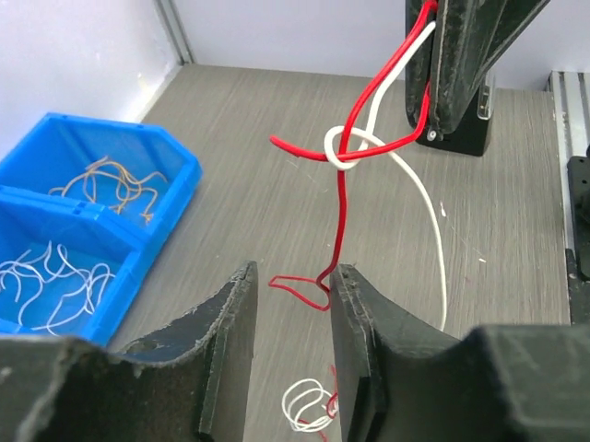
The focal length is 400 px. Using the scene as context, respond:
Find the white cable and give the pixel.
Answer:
(427, 200)

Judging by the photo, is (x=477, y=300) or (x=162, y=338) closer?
(x=162, y=338)

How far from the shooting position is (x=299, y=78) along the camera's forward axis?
2.508ft

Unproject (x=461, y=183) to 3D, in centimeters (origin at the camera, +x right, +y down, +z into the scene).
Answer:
(24.0, -5.4, 56.7)

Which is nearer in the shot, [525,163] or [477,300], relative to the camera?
[477,300]

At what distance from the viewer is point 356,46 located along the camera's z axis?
2.446ft

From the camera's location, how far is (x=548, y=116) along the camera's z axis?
62.0 centimetres

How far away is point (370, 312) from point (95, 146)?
2.100ft

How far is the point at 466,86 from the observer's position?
0.12 m

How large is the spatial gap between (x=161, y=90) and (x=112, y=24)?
0.472 ft

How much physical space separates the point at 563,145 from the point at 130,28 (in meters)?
0.76

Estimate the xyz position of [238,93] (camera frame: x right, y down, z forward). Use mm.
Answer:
(-108, -244, 763)

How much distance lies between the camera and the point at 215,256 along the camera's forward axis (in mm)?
552

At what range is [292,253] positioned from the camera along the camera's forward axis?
53.7 centimetres

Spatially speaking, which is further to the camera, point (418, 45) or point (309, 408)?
point (309, 408)

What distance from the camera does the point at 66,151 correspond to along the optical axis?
63.6cm

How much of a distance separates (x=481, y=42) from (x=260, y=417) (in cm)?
41.3

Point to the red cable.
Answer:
[342, 213]

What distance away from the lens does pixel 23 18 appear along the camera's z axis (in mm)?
555
